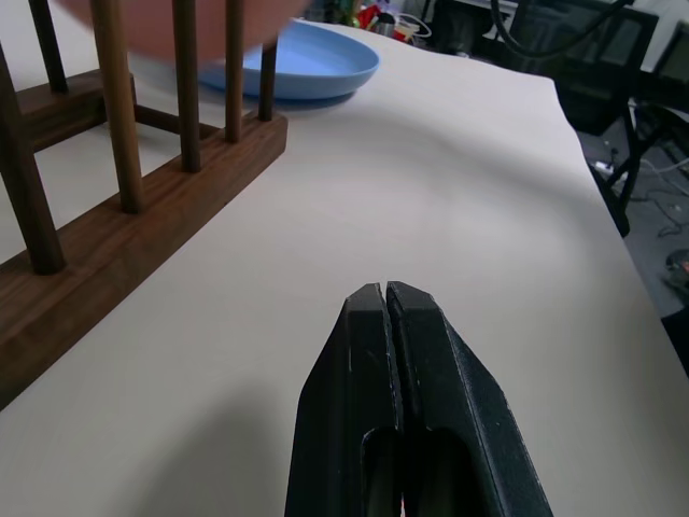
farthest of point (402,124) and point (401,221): point (402,124)
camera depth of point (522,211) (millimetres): 268
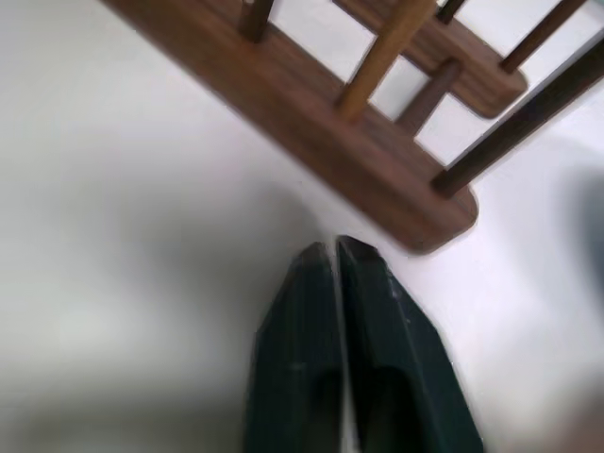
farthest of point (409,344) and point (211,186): point (211,186)
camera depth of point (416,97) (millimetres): 157
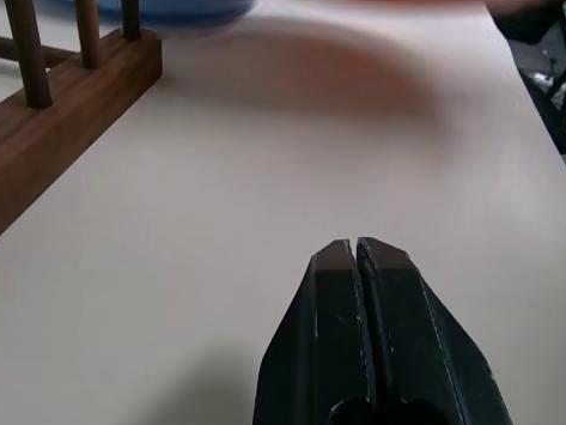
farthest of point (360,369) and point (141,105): point (141,105)
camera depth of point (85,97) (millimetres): 194
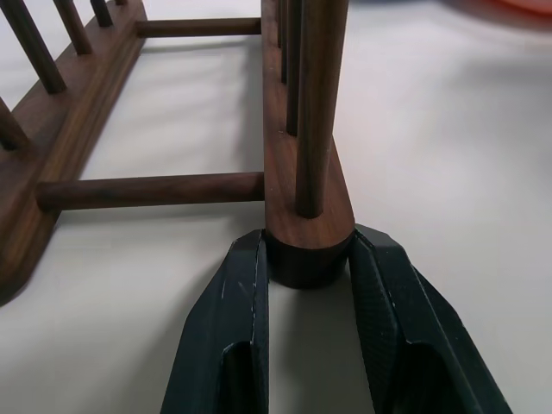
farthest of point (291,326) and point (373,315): point (291,326)
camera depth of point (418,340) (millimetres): 59
